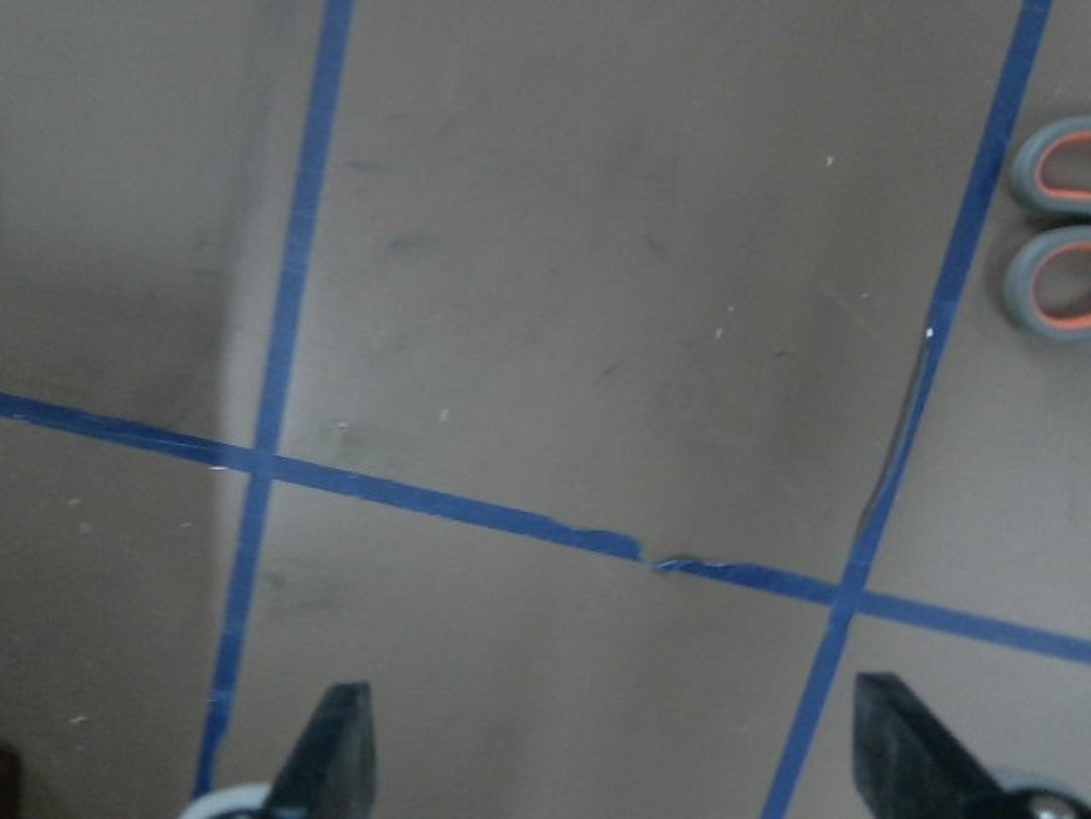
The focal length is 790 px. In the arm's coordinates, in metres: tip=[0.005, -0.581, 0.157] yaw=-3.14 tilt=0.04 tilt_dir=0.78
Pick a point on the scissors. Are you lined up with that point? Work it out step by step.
Scissors: at (1054, 200)
Spot straight below the gripper: (593, 508)
Error right in the picture ≈ 0.163 m
Error up in the picture ≈ 0.112 m
Picture right, in the arm's axes = (cos(yaw), sin(yaw)) = (cos(-3.14), sin(-3.14)) = (-1.000, -0.002)
Picture up, in the arm's axes = (-sin(yaw), cos(yaw)) = (0.002, -1.000)
Move = error right × picture right + error up × picture up = 0.163 × (-1.000, -0.002) + 0.112 × (0.002, -1.000) = (-0.163, -0.112) m
Goal = tip + move = (0.005, -0.581) + (-0.163, -0.112) = (-0.158, -0.693) m
Distance to move = √((-0.163)² + (-0.112)²) = 0.198 m
Lined up (within 0.02 m)? 0.198 ≥ 0.02, so no
